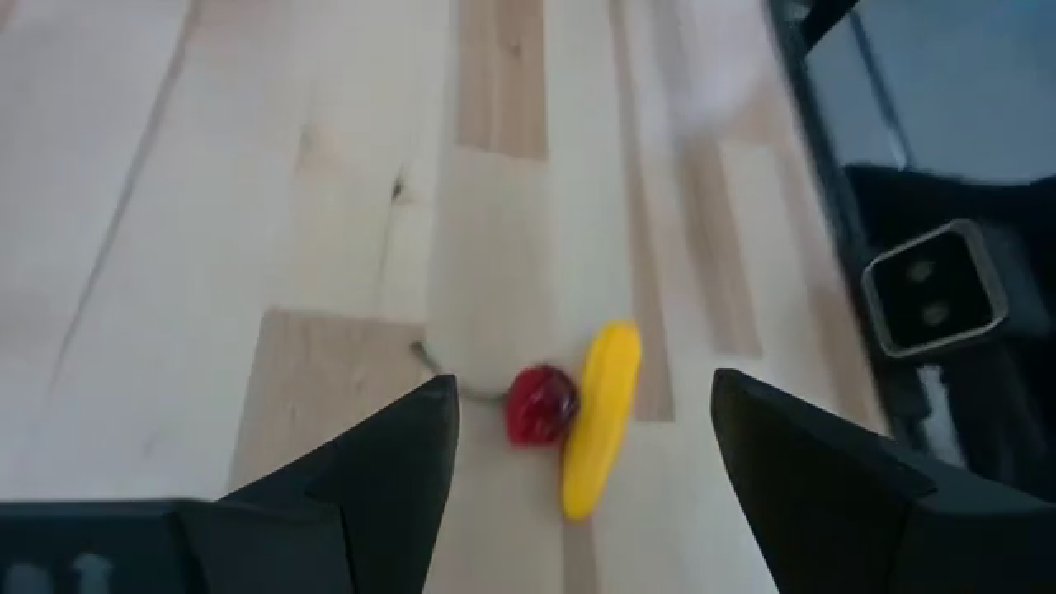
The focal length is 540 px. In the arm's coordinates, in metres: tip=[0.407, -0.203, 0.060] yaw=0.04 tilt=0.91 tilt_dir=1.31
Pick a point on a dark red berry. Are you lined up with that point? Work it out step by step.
Dark red berry: at (540, 405)
Spot straight below the gripper: (496, 458)
Error right in the picture ≈ 0.007 m
Error up in the picture ≈ 0.012 m
Picture right, in the arm's axes = (cos(yaw), sin(yaw)) = (cos(0.04), sin(0.04)) = (0.999, 0.040)
Picture up, in the arm's axes = (-sin(yaw), cos(yaw)) = (-0.040, 0.999)
Move = error right · picture right + error up · picture up = 0.007 · (0.999, 0.040) + 0.012 · (-0.040, 0.999) = (0.007, 0.012) m
Target = tip + move = (0.407, -0.203) + (0.007, 0.012) = (0.414, -0.191) m
Distance to move = √(0.007² + 0.012²) = 0.014 m
Lined up (within 0.02 m)? 0.014 < 0.02, so yes
